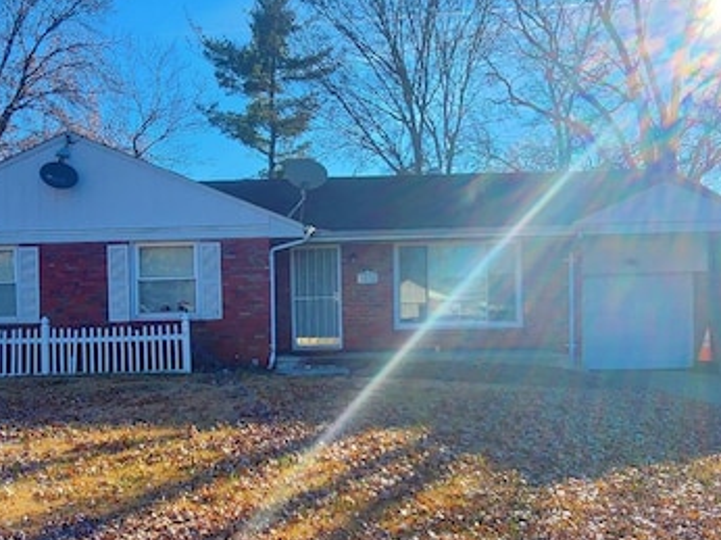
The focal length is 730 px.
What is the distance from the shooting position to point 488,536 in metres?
4.78

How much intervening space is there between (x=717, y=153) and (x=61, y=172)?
2162cm

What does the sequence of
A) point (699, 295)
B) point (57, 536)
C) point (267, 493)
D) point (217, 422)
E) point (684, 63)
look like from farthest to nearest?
point (684, 63), point (699, 295), point (217, 422), point (267, 493), point (57, 536)

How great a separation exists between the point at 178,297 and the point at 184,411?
4.41 metres

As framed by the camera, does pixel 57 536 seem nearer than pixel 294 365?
Yes

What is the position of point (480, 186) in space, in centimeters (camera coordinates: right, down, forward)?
(271, -184, 1713)

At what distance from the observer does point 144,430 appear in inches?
310

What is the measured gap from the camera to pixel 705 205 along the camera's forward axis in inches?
496

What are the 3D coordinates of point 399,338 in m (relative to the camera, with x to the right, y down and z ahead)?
(0.75, 1.40, 14.56)

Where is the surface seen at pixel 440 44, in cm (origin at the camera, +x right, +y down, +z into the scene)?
(292, -819, 2834)

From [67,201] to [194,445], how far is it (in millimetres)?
7163

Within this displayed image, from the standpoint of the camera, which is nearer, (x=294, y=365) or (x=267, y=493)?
(x=267, y=493)

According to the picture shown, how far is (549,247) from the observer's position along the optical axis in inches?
578

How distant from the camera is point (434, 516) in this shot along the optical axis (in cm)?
517

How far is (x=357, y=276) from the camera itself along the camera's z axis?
14.7 metres

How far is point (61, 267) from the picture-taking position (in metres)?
12.8

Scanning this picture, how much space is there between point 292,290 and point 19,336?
17.2 ft

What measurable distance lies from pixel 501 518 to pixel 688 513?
4.87 ft

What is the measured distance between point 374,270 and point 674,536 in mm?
10130

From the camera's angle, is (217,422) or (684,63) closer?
(217,422)

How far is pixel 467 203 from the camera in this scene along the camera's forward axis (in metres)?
16.0

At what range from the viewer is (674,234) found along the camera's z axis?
43.6ft

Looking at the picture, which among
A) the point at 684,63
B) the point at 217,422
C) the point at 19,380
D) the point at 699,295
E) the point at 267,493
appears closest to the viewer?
the point at 267,493
